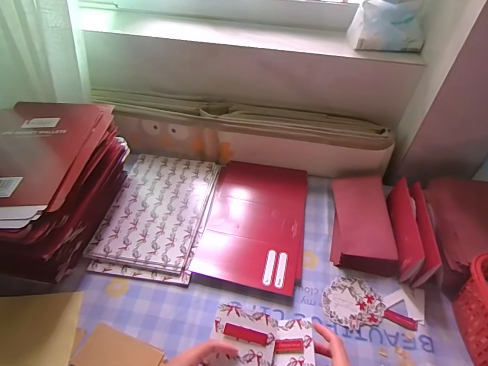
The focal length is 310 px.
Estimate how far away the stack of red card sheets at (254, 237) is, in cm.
59.6
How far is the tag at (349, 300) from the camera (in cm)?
48.9
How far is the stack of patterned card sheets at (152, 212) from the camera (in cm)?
59.3
